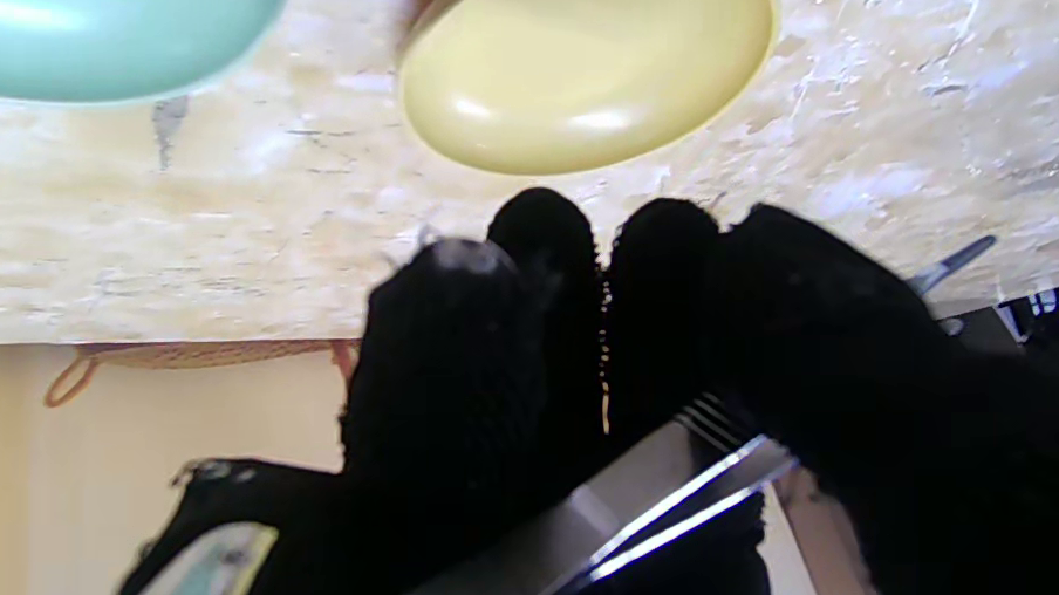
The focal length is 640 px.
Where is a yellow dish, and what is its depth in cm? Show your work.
Location: (594, 40)
Endpoints: (405, 50), (771, 50)
Apparent size = 771 - 405 = 366 px
Actual size ≈ 9.6 cm
Distance from the camera = focal length · actual size / apparent size = 640 · 9.6 / 366 = 16.8 cm
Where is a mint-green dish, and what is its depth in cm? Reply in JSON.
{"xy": [68, 14], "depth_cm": 13.1}
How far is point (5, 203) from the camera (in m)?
0.224
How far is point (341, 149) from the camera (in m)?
0.224
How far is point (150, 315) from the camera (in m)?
0.359
